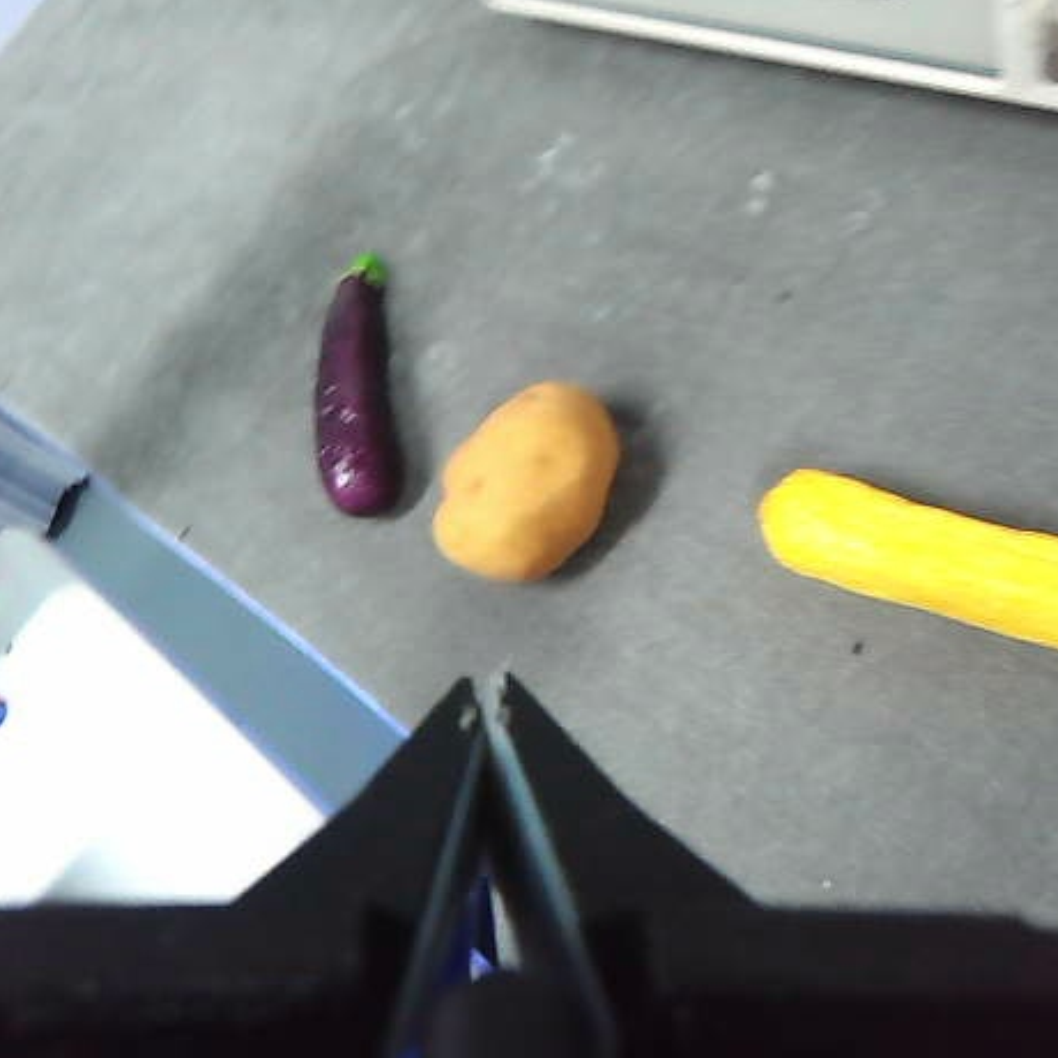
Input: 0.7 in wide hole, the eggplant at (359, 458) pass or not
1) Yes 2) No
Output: 2) No
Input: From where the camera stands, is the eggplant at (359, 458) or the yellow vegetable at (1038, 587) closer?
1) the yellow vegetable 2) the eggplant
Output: 1) the yellow vegetable
